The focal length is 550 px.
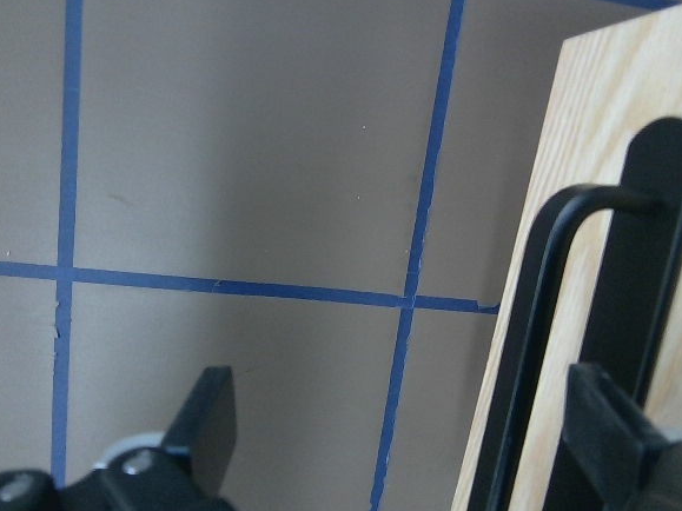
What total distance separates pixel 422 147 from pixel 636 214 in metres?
0.22

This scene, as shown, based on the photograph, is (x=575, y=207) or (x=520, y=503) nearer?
(x=575, y=207)

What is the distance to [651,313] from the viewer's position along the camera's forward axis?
16.4 centimetres

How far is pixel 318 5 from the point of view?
1.147 ft

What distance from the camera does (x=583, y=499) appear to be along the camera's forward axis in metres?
0.18

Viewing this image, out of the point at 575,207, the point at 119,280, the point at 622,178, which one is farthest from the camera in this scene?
the point at 119,280

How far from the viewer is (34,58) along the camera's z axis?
1.110ft

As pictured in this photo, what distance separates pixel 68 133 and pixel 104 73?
44mm

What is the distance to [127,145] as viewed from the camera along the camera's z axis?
0.36 metres

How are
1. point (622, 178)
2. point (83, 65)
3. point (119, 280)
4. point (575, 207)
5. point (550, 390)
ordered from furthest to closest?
point (119, 280), point (83, 65), point (550, 390), point (622, 178), point (575, 207)

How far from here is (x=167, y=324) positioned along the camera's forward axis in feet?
1.26

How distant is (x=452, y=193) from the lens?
0.39 metres

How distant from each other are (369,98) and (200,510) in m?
0.32

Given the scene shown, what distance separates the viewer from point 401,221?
388 millimetres

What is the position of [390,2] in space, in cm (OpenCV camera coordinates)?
(3.2, -16.4, 35.4)

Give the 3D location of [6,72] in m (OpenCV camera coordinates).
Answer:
(-0.203, -0.111, 0.338)

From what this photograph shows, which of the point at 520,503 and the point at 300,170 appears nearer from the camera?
the point at 520,503

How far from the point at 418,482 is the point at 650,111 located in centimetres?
34.7

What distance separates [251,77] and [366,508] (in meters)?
0.34

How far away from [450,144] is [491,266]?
0.314 ft

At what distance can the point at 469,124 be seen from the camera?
0.38m

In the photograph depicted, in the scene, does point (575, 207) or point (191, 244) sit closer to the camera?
point (575, 207)

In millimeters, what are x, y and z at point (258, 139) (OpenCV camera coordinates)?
(-54, -77, 364)
